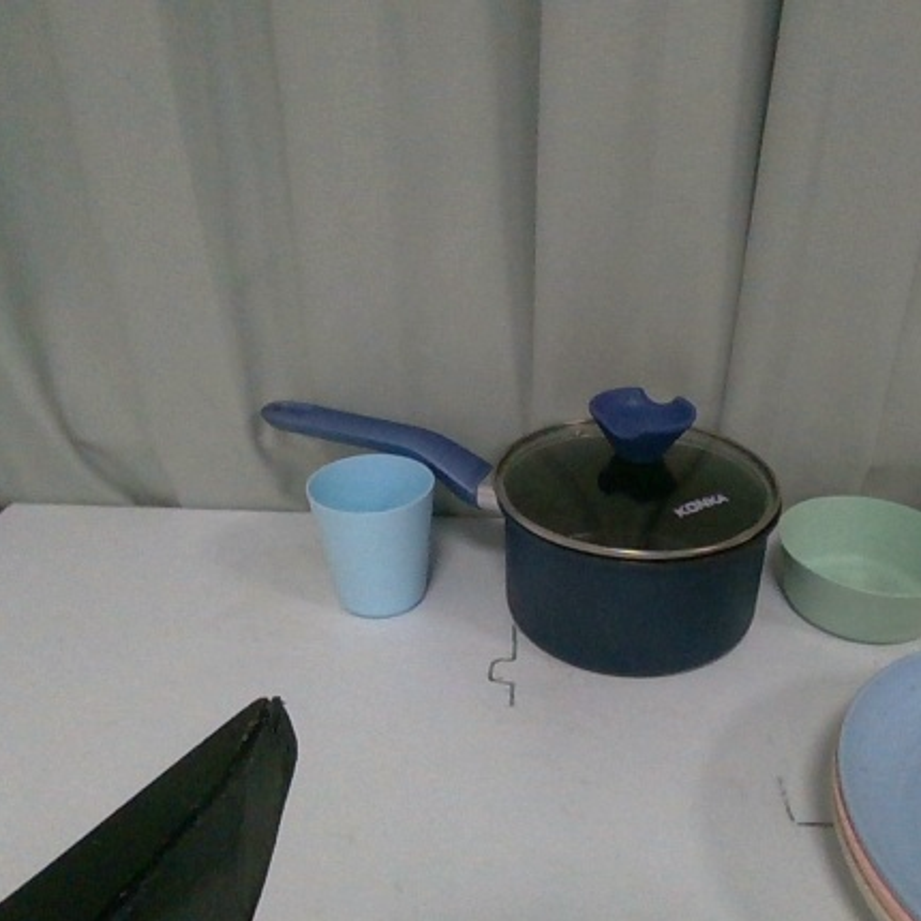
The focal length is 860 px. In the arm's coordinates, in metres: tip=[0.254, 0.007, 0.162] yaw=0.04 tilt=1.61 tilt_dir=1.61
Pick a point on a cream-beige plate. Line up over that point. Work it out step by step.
Cream-beige plate: pixel (887, 919)
Spot straight below the gripper: below the picture
Offset right in the picture: about 0.137 m
Offset up in the picture: about 0.149 m
Picture right, in the arm's axes = (cos(yaw), sin(yaw)) = (cos(0.04), sin(0.04)) = (0.999, 0.040)
Picture up, in the arm's axes = (-sin(yaw), cos(yaw)) = (-0.040, 0.999)
Move = offset right * picture right + offset up * picture up = 0.137 * (0.999, 0.040) + 0.149 * (-0.040, 0.999) = (0.131, 0.154) m
Goal = tip + move = (0.254, 0.007) + (0.131, 0.154) = (0.385, 0.161) m
Distance to move = sqrt(0.131^2 + 0.154^2) = 0.202 m
Lined up before the move (within 0.02 m)? 0.202 >= 0.02, so no
